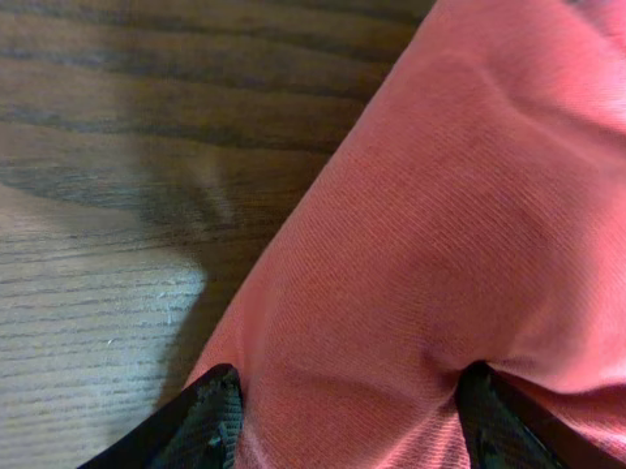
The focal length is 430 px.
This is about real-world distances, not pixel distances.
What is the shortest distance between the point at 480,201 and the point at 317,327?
0.140 feet

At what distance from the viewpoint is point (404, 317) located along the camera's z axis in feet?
0.287

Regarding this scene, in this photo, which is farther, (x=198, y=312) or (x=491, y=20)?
(x=198, y=312)

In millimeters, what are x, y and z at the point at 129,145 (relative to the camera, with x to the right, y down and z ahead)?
(-45, -22, 110)

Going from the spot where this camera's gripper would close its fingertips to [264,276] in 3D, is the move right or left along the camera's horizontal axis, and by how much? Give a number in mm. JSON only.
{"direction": "left", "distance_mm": 19}

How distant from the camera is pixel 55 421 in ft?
0.424

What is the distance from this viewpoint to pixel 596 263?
0.255ft

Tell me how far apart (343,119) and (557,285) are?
0.222ft

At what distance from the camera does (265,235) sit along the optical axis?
12.1 cm

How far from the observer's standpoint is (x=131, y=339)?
125mm

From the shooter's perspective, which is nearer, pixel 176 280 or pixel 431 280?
pixel 431 280

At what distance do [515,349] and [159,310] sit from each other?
9.4cm

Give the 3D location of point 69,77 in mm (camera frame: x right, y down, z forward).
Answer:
(-57, -37, 104)

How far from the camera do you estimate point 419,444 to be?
94mm

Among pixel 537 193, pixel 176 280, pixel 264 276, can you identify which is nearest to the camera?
pixel 537 193

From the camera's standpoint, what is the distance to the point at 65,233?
0.375 ft

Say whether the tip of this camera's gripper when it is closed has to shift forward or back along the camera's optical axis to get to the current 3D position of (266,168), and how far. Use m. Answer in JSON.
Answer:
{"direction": "forward", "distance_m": 0.021}

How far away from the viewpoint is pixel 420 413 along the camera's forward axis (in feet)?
0.300

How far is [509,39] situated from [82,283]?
12.2 cm

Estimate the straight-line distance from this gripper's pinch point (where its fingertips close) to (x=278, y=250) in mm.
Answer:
34

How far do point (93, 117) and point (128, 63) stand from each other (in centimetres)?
1.6

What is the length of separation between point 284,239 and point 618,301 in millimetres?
72

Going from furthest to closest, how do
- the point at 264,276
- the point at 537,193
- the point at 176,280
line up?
the point at 176,280
the point at 264,276
the point at 537,193

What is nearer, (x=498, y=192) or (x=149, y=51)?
(x=498, y=192)

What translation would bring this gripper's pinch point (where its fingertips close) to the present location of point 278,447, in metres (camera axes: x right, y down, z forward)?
(-0.015, 0.014, 0.000)

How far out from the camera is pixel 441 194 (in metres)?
0.083

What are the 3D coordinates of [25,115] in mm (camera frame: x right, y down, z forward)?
(-67, -28, 105)
